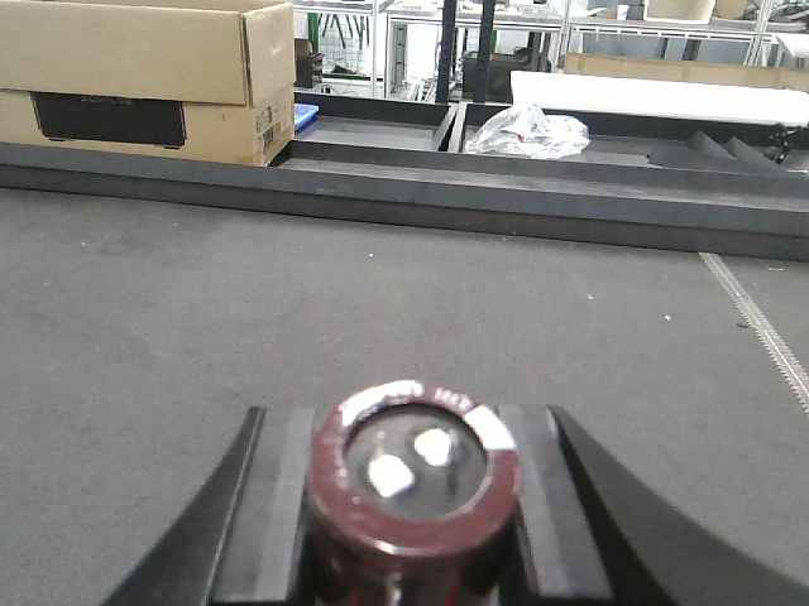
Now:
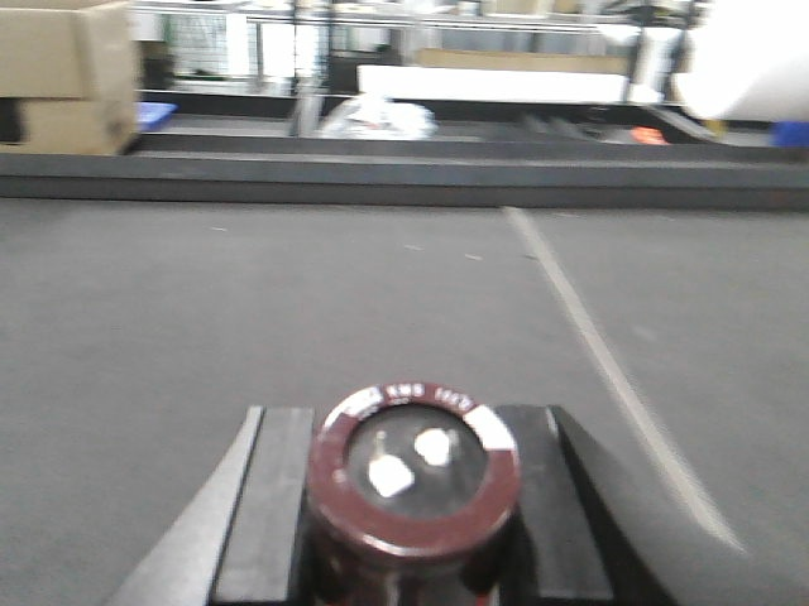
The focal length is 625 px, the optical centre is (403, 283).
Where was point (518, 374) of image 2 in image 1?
[752, 497]
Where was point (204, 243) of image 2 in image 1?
[355, 270]
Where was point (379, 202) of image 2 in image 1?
[546, 235]
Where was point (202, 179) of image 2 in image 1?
[355, 197]
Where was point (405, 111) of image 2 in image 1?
[562, 125]
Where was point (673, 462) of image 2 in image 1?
out of view
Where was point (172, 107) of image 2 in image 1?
[316, 109]
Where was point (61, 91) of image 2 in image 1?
[222, 96]
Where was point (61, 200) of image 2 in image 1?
[212, 208]
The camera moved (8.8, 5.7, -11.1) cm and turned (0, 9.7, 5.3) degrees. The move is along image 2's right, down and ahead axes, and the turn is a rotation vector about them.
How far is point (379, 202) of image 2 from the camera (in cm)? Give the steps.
Same point in image 1: (546, 235)
Lens distortion: small
With the camera's turn undone = (546, 235) rotated by (0, -9.7, -5.3) degrees = (433, 228)
Shift in x = 433 - 379 = 54 px
Pixels from centre = 433 - 403 = 30 px
Depth = (focal length * move right - pixels from centre * move ahead) / shift = (625 * 8.8 - 30 * (-11.1)) / 54 = (5500 - (-333)) / 54 = 5833 / 54 = 108.0 cm
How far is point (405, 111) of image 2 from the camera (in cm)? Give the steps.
Same point in image 1: (562, 125)
Lens distortion: small
With the camera's turn undone = (562, 125) rotated by (0, -9.7, -5.3) degrees = (438, 120)
Shift in x = 438 - 405 = 33 px
Pixels from centre = 438 - 403 = 35 px
Depth = (focal length * move right - pixels from centre * move ahead) / shift = (625 * 8.8 - 35 * (-11.1)) / 33 = (5500 - (-388.5)) / 33 = 5888.5 / 33 = 178.4 cm
